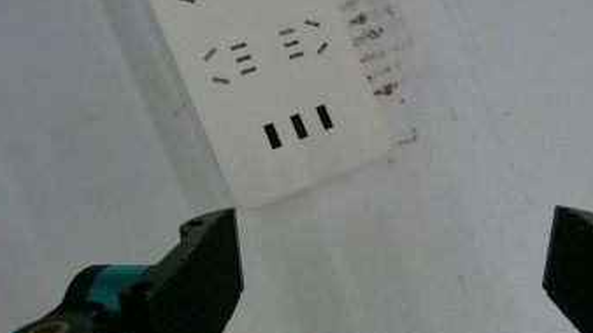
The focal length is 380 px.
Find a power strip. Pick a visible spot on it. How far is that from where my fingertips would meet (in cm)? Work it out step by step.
Where the fingertips would meet: at (382, 226), depth ≈ 11.2 cm
Power strip: at (279, 100), depth ≈ 18.7 cm
Ahead = object depth − fingertip depth = 18.7 − 11.2 = 7.5 cm
Right of the fingertips ≈ -4.4 cm
Down from the fingertips ≈ -5.8 cm
Distance = √(ahead² + right² + down²) = √(7.5² + (-4.4)² + (-5.8)²) = 10.5 cm
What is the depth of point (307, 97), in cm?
19.0
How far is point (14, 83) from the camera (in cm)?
18.8
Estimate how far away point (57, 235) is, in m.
0.188
